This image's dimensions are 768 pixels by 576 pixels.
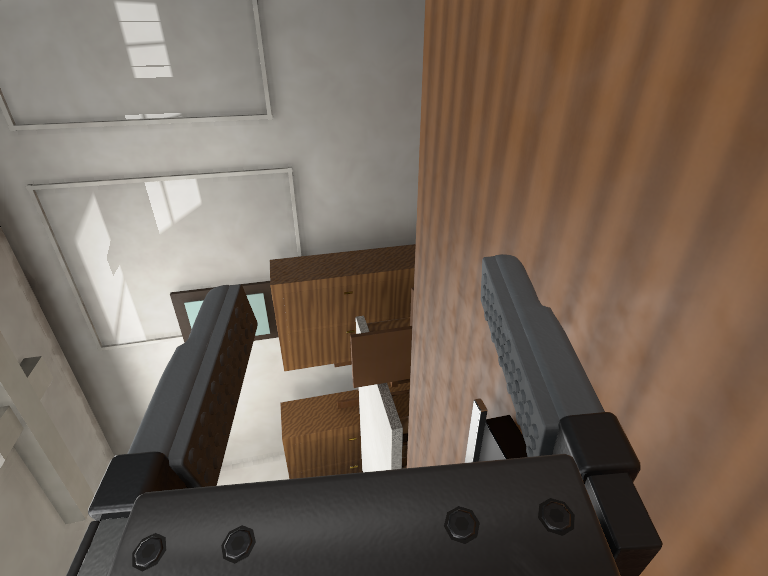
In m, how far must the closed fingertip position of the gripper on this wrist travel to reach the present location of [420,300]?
0.711

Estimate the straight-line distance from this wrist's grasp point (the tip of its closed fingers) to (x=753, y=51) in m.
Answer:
0.233

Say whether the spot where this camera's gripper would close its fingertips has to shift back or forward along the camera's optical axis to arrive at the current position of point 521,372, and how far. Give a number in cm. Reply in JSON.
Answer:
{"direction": "back", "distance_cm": 3.6}

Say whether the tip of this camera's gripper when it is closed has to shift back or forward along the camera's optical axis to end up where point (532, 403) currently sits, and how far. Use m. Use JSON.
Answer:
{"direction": "back", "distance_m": 0.042}

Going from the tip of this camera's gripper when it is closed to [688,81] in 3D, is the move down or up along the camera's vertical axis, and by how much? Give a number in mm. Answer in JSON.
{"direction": "up", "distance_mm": 118}

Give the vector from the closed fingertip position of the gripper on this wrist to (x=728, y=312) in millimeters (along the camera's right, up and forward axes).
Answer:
(195, -12, 110)

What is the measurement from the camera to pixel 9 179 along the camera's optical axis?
9.941 ft

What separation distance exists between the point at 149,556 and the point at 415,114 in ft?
12.076

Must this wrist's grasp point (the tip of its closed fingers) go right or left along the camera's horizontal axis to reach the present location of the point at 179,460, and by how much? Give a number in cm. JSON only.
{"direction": "left", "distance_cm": 3.4}

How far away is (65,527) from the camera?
349.7 cm

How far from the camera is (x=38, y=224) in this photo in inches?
126.70

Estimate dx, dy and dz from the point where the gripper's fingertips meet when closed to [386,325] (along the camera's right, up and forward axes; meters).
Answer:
(0.023, -0.264, 2.955)

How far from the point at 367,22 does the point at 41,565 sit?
452.5 cm

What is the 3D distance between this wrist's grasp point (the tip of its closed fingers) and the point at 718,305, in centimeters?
22.6

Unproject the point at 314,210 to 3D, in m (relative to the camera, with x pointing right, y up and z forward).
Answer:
(-0.583, 0.650, 3.657)

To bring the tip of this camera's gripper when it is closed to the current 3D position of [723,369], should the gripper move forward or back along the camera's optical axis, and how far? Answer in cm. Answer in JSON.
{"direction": "forward", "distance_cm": 11.7}

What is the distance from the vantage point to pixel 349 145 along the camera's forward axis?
3.453m

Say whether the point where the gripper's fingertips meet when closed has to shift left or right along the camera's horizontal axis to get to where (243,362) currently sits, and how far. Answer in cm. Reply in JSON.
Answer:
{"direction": "left", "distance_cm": 3.3}

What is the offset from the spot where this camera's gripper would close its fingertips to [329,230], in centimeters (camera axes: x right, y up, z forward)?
(-46.7, 49.9, 365.0)

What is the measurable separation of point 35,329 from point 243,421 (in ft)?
6.783
